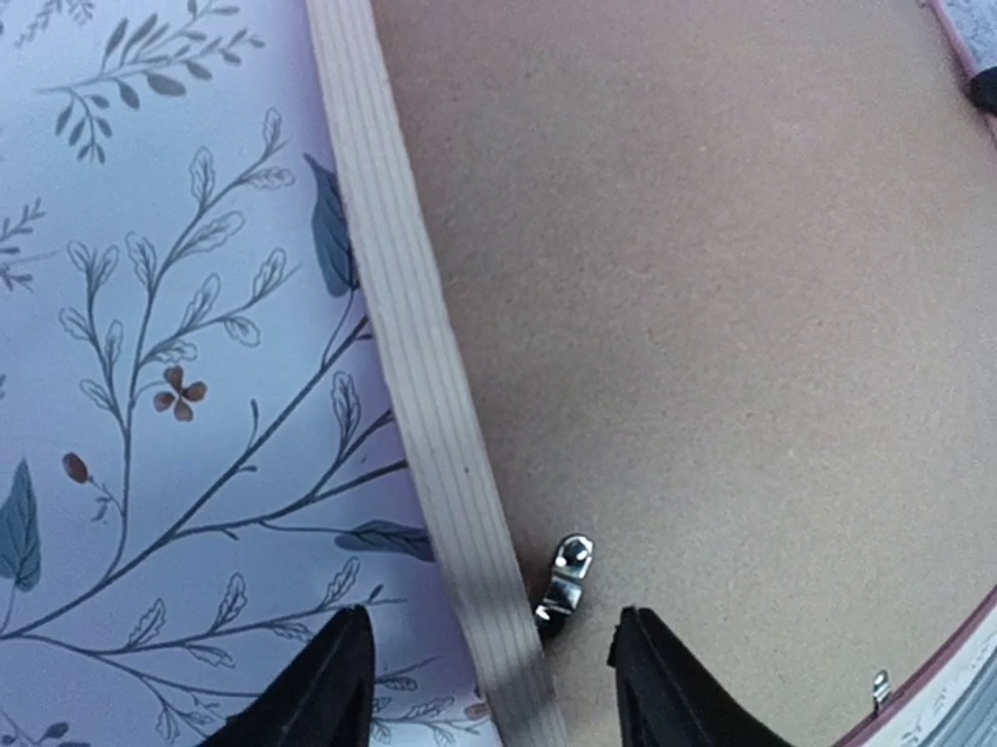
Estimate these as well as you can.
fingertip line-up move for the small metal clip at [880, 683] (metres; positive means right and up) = [0.135, -0.068]
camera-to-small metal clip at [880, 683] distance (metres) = 0.128
